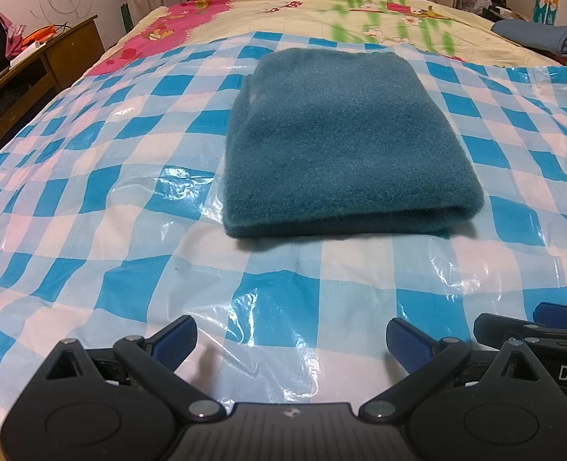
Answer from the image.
flowered bedspread in view ... yes
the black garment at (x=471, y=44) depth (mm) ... no black garment visible
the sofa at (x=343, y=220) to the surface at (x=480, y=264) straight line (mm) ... no sofa in this image
blue-and-white checked plastic sheet position in the image ... (x=88, y=196)
